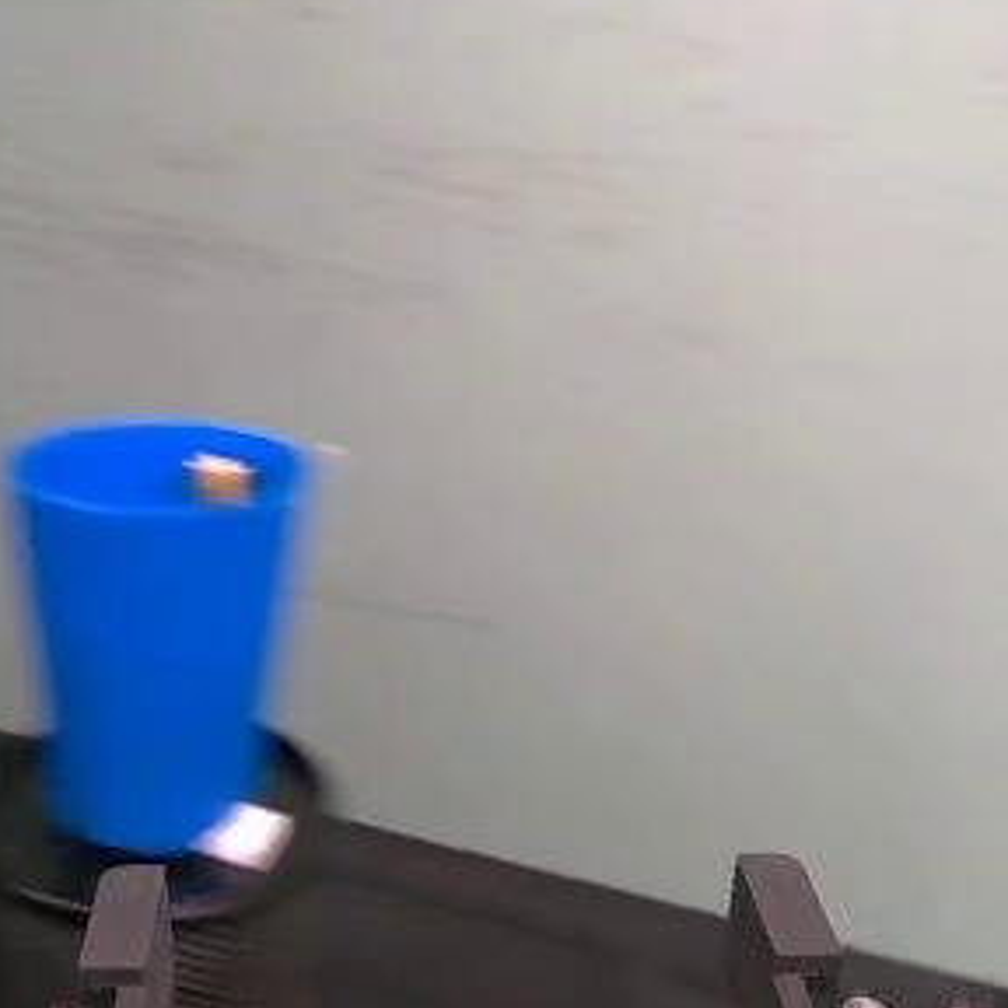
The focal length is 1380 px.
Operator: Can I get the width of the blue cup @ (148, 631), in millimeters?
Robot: Approximately 52 millimeters.
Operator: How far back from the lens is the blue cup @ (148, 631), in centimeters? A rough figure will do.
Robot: Approximately 27 centimeters.
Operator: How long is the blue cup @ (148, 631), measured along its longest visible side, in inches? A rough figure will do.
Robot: Approximately 4 inches.
